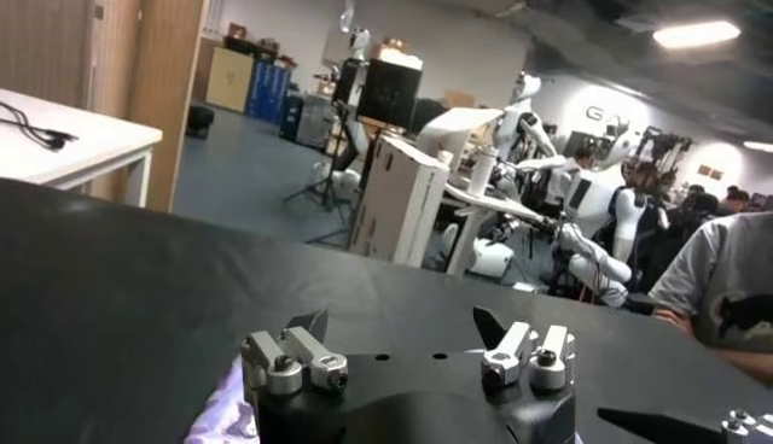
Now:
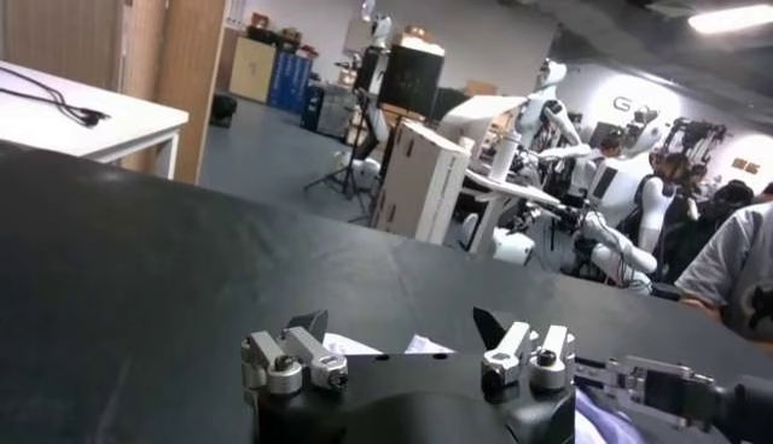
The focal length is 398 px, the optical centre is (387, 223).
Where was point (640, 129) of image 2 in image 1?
[612, 142]
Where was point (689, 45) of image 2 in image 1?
[655, 58]
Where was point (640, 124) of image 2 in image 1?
[612, 137]
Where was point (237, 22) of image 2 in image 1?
[213, 32]
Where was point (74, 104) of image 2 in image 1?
[38, 125]
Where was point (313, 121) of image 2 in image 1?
[292, 131]
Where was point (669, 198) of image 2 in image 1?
[641, 208]
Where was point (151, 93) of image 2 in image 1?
[123, 107]
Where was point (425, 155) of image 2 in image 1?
[404, 169]
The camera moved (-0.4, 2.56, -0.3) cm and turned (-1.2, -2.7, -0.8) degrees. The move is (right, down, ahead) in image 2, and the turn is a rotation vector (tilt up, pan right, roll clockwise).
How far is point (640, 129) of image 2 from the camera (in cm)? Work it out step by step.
In image 1: (612, 142)
Lens distortion: small
With the camera's turn undone = (612, 142) rotated by (1.2, 2.7, 0.8) degrees = (640, 134)
Parallax in y = 134 - 129 = 5 px, too small to triangulate
Depth by eye: about 187.7 cm
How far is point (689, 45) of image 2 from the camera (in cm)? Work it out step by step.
In image 1: (655, 58)
Lens distortion: small
With the camera's turn undone = (655, 58) rotated by (1.2, 2.7, 0.8) degrees = (688, 46)
Parallax in x = 688 - 689 = -1 px, too small to triangulate
Depth by eye: about 560.3 cm
